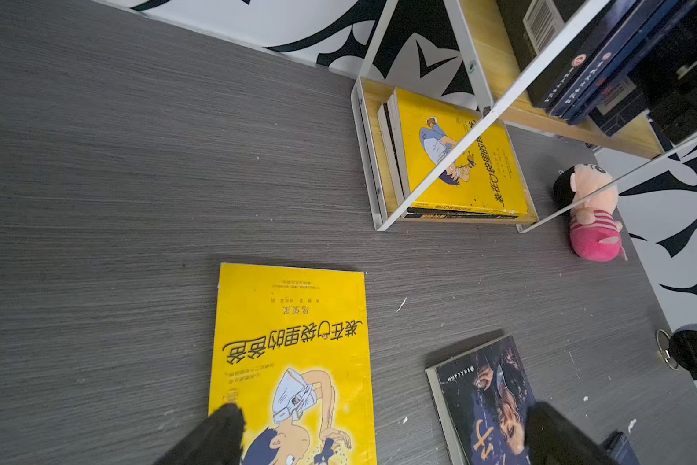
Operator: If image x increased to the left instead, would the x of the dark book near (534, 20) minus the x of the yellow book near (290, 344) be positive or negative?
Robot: negative
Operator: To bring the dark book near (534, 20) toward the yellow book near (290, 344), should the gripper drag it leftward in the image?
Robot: yes
